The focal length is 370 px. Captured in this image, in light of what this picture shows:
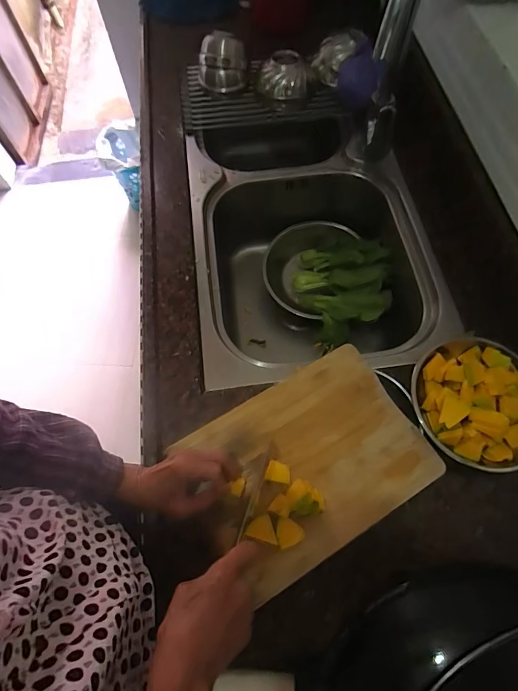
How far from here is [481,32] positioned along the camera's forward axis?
1.840 feet

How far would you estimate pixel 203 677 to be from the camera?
286 millimetres

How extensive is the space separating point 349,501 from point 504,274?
41.7 centimetres

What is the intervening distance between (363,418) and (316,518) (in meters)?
0.147

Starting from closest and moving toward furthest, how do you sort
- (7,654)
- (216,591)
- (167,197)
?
(7,654)
(216,591)
(167,197)

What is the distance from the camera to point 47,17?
2.042 metres

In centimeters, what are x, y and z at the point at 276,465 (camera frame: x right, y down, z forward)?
(2.3, 15.9, 48.9)

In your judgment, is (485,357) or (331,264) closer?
(485,357)

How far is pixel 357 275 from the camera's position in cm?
74.8

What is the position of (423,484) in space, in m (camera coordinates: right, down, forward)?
(0.214, 0.180, 0.478)

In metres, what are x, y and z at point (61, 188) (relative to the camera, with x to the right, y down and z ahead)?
(-0.899, -0.714, 1.678)

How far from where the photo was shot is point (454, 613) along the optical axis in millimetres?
421

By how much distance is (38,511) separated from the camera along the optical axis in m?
0.347

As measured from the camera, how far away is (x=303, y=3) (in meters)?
0.890

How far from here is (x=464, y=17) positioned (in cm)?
56.7

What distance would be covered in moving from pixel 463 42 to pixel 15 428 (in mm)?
841

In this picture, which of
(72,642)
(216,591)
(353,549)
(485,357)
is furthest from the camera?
(485,357)

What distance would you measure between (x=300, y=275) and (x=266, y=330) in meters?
0.143

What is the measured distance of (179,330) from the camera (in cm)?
59.3

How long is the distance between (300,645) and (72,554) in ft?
0.962

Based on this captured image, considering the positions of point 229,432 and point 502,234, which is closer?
point 229,432

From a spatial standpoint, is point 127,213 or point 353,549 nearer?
point 353,549

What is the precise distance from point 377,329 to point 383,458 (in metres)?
0.332
